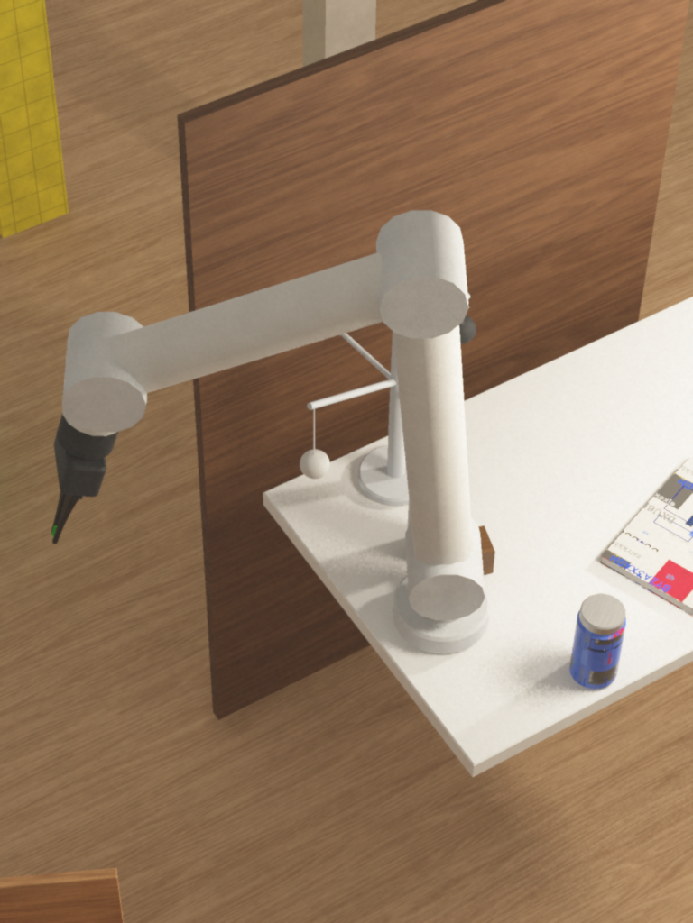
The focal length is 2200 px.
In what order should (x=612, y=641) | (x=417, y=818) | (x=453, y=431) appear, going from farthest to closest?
(x=417, y=818), (x=612, y=641), (x=453, y=431)

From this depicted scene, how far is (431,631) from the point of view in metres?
2.90

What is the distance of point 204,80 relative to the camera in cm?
487.6

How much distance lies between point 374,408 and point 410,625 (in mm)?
575

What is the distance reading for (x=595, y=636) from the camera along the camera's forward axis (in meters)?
2.79

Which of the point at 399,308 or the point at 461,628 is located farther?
the point at 461,628

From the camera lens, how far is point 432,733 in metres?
3.75

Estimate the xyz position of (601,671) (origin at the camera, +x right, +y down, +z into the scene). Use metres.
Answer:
(0.330, 0.272, 2.845)

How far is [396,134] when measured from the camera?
2990 mm

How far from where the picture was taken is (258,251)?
3.00 metres

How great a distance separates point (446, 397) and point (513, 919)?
124.7 cm

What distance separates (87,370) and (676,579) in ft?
2.94

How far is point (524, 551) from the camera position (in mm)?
3033

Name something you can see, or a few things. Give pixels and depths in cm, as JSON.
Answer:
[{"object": "jar", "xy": [597, 641], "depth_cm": 279.7}]

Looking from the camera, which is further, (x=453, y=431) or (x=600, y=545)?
(x=600, y=545)

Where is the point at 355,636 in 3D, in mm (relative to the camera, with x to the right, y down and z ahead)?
(15, 305, 3818)

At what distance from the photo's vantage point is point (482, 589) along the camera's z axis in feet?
9.27

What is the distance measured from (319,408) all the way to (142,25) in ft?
6.44
